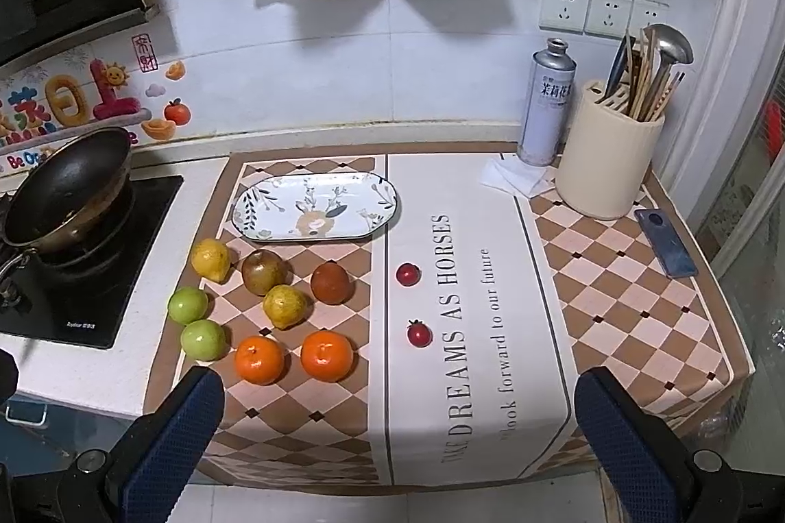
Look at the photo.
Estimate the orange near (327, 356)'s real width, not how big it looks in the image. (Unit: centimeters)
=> 6cm
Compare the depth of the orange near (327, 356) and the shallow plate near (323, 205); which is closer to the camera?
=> the orange
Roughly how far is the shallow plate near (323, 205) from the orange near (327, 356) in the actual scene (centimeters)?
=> 30cm
